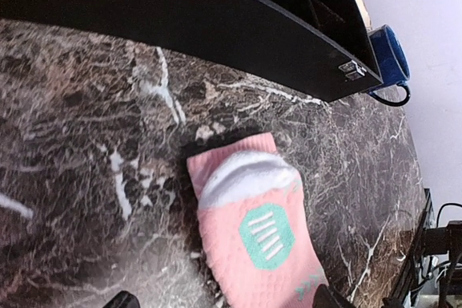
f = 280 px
Estimate the camera-relative 3D coordinates of the pink sock. Units: inches. Axes: x right, y down, z forward.
Answer: [1.2, 2.8, 7.2]
Relative to the point where the closed fingertips meet, find the position of the blue mug along the camera axes x right, y down, z forward. Give the answer in inches.
Answer: [8.9, -7.5, 8.4]
